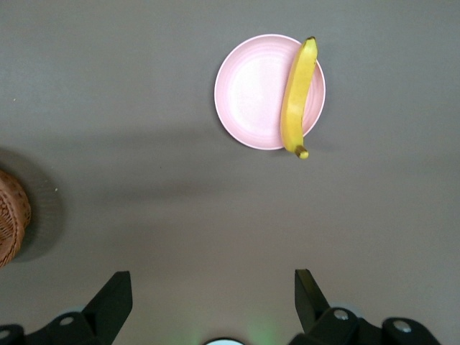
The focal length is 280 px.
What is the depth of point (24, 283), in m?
0.604
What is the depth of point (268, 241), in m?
0.590
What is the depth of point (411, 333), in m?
0.091
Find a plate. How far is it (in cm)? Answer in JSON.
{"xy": [251, 93], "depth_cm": 50.4}
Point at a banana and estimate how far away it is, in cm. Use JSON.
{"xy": [297, 98], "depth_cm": 47.2}
